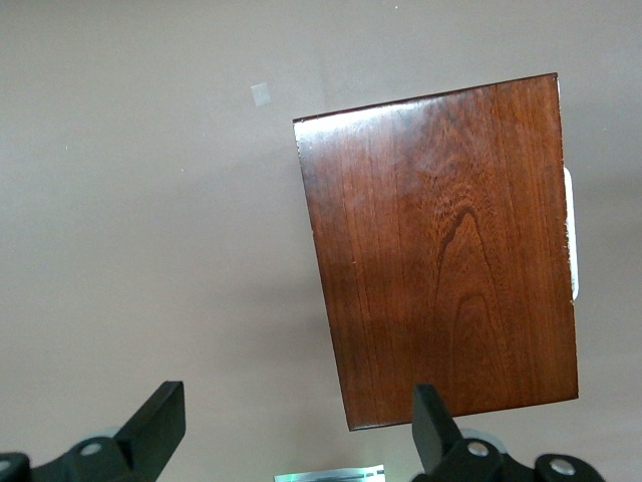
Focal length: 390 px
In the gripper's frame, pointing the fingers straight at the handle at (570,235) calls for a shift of 25.9 cm right and 5.2 cm up.
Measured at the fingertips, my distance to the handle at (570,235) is 35.2 cm.
